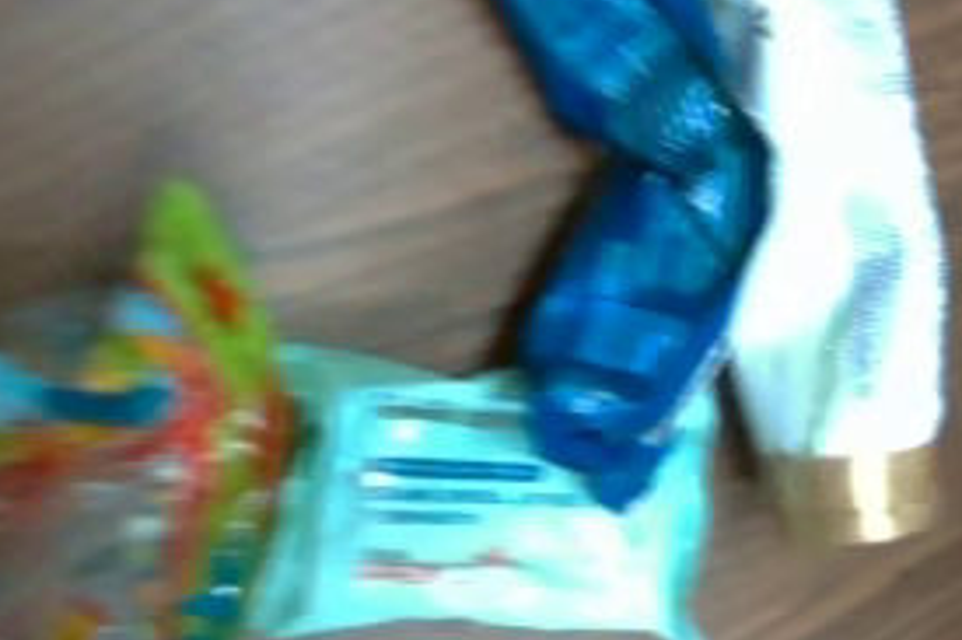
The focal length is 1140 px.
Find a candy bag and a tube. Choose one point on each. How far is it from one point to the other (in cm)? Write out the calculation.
Candy bag: at (439, 526), depth: about 30.0 cm
Tube: at (844, 299), depth: about 30.6 cm
Gap across the image: about 12.5 cm
Depth gap = 30.6 - 30.0 = 0.6 cm
Straight-line distance = sqrt(gap across the image^2 + depth gap^2) = sqrt(12.5^2 + 0.6^2) = 12.5 cm
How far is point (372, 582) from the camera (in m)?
0.298
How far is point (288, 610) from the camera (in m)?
0.297
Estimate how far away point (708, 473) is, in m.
0.356
